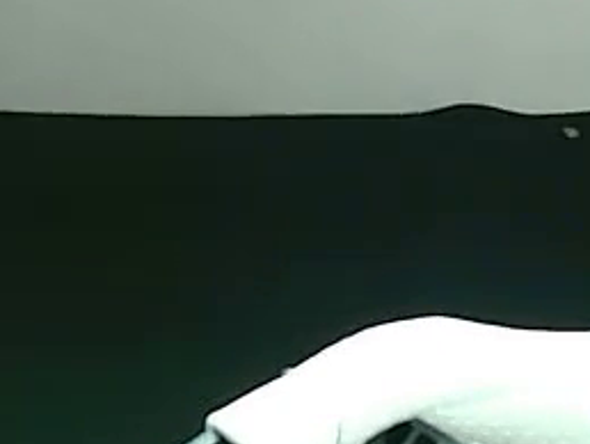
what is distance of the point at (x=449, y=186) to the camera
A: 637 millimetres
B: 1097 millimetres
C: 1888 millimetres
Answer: A
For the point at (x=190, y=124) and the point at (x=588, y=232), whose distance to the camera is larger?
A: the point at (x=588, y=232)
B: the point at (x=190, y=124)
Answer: B
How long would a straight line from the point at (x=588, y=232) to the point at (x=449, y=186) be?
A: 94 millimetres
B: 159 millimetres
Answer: A
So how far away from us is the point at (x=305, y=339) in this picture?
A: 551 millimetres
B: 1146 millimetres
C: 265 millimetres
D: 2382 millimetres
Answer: A
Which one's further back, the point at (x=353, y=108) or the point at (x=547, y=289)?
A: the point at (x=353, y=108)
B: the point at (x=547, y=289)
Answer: A
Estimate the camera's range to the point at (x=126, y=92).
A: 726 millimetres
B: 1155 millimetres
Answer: A
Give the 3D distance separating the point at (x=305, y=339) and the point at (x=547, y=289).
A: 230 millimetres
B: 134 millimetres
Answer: B
